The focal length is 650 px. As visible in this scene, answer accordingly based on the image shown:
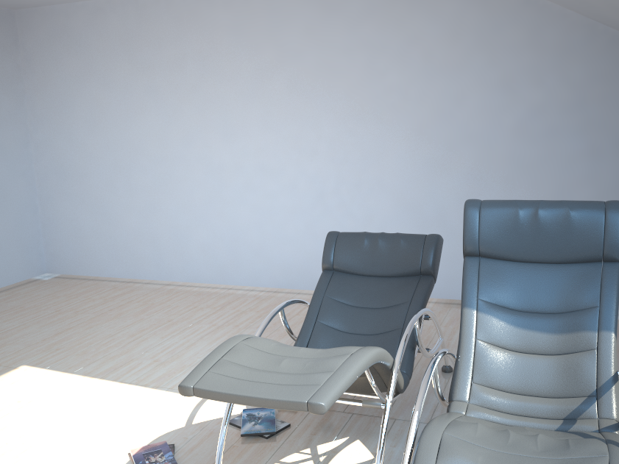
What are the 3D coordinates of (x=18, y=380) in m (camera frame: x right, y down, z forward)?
(-1.99, 1.02, 4.47)

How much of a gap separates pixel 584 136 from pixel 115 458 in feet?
13.5

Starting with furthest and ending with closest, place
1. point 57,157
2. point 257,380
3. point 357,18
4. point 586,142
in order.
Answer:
point 57,157
point 357,18
point 586,142
point 257,380

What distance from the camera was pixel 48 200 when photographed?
730 cm

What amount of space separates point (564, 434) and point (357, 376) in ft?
2.77

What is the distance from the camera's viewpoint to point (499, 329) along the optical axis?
302 centimetres

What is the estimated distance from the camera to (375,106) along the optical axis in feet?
18.8

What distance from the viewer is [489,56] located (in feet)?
17.4

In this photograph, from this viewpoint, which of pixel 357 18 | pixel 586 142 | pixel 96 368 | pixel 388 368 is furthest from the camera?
pixel 357 18

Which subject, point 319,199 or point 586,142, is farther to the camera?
point 319,199

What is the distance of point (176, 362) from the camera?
4688mm

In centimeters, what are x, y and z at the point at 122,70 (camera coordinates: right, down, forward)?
(-190, -164, 664)

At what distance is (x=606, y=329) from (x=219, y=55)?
4511 millimetres

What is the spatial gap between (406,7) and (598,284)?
334 cm

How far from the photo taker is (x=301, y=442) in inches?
136

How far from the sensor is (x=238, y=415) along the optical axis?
380cm

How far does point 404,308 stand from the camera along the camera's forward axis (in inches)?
147

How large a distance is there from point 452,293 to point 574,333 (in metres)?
2.88

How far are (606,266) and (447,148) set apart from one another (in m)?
2.72

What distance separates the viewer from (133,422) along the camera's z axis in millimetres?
3775

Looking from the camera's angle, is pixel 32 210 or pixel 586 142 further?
pixel 32 210

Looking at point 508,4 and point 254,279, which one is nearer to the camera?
point 508,4

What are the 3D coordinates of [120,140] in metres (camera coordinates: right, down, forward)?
(-1.97, -0.95, 6.80)
